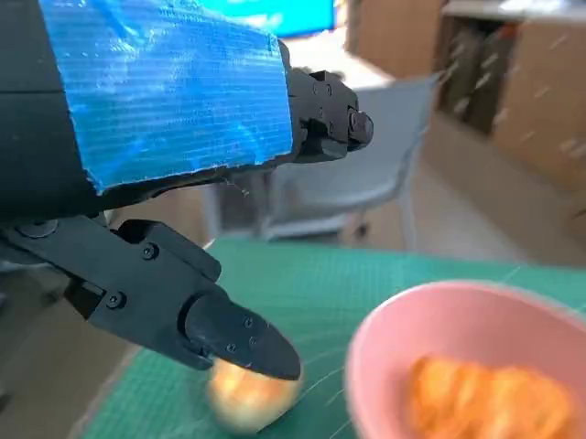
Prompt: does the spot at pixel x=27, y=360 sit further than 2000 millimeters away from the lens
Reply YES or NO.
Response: NO

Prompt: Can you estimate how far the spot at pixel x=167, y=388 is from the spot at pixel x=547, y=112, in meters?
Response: 2.42 meters

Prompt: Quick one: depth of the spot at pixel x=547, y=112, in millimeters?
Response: 2011 millimeters

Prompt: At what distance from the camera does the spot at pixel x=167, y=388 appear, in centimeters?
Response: 33 centimeters

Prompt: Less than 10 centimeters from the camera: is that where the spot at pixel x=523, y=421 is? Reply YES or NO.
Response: NO

